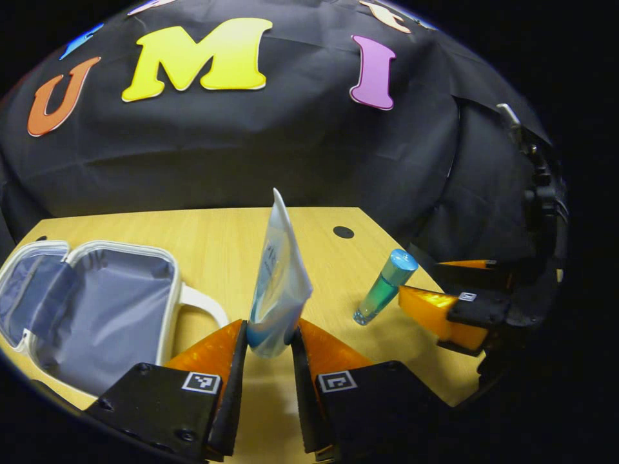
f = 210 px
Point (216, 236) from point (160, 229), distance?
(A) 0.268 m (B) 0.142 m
B
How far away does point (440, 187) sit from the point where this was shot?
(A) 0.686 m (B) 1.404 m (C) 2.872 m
A
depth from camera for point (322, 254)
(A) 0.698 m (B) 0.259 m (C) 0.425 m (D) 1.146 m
C
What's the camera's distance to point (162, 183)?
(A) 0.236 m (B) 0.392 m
B
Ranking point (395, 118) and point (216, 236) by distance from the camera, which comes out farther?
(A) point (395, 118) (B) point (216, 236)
A
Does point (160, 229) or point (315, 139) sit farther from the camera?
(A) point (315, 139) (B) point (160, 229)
A
